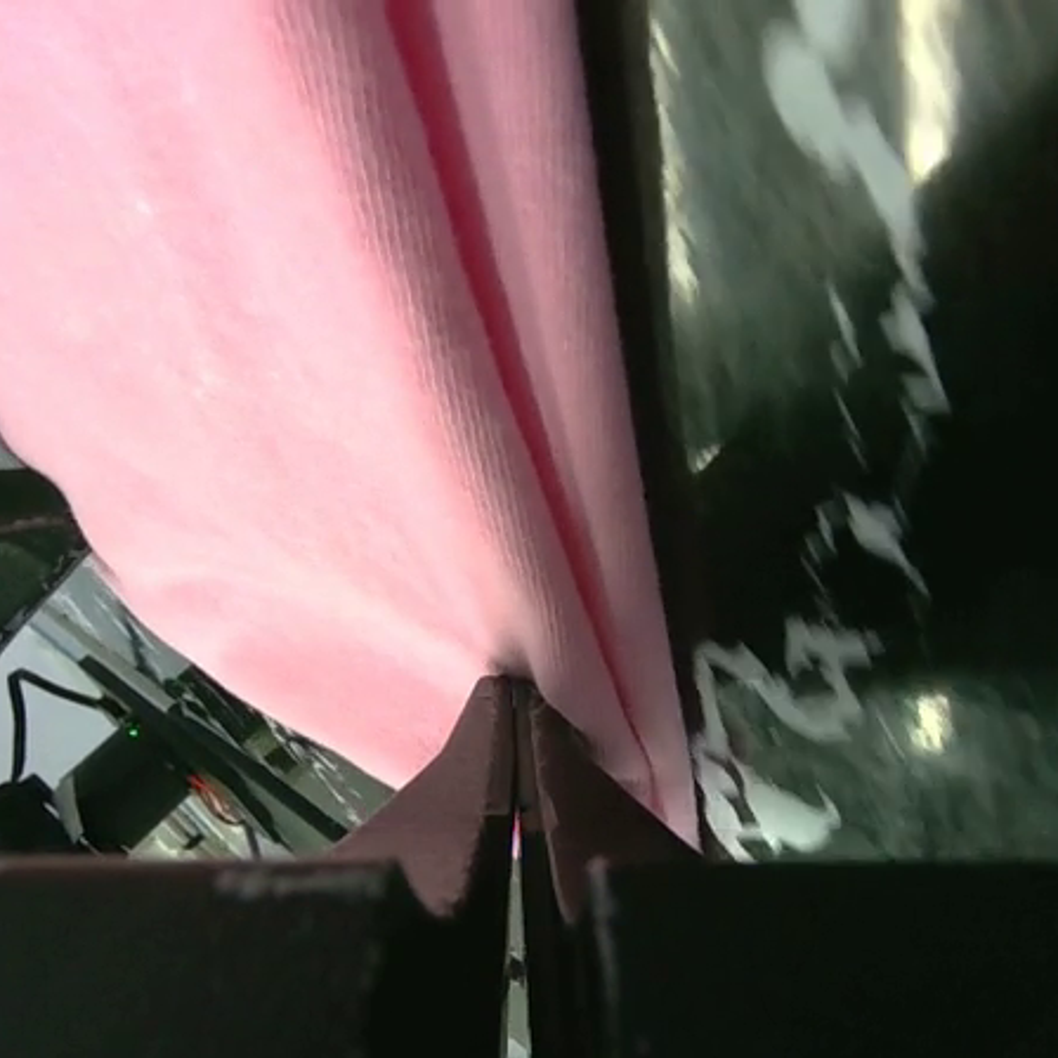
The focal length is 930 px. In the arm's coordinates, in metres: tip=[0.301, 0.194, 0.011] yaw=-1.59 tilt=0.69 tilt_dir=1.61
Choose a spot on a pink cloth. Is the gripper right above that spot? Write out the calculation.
Pink cloth: pixel (258, 260)
Spot straight below the gripper: (531, 680)
Offset right in the picture ≈ -0.036 m
Offset up in the picture ≈ 0.066 m
Picture right, in the arm's axes = (cos(yaw), sin(yaw)) = (cos(-1.59), sin(-1.59)) = (-0.019, -1.000)
Picture up, in the arm's axes = (-sin(yaw), cos(yaw)) = (1.000, -0.019)
Move = offset right * picture right + offset up * picture up = -0.036 * (-0.019, -1.000) + 0.066 * (1.000, -0.019) = (0.067, 0.035) m
Goal = tip + move = (0.301, 0.194) + (0.067, 0.035) = (0.368, 0.229) m
Distance to move = sqrt(0.067^2 + 0.035^2) = 0.076 m
Lined up (within 0.02 m)? 0.076 >= 0.02, so no
